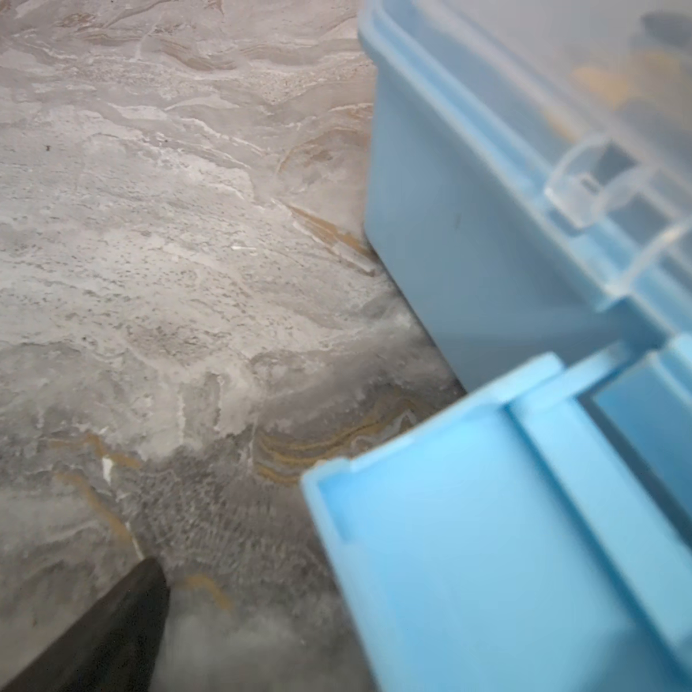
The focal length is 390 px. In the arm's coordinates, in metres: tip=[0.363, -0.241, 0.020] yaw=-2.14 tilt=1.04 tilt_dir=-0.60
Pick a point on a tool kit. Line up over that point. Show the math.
Tool kit: pixel (455, 240)
Going straight down, the gripper lands at: (333, 585)
Error right in the image ≈ 0.032 m
Error up in the image ≈ 0.074 m
Image right, in the arm's axes = (cos(yaw), sin(yaw)) = (cos(-2.14), sin(-2.14)) = (-0.539, -0.842)
Image up, in the arm's axes = (-sin(yaw), cos(yaw)) = (0.842, -0.539)
Move = error right × image right + error up × image up = 0.032 × (-0.539, -0.842) + 0.074 × (0.842, -0.539) = (0.045, -0.067) m
New position = tip + move = (0.363, -0.241) + (0.045, -0.067) = (0.408, -0.308) m
Distance to move = √(0.045² + (-0.067)²) = 0.081 m
Lined up before moving (within 0.02 m)? 0.081 ≥ 0.02, so no
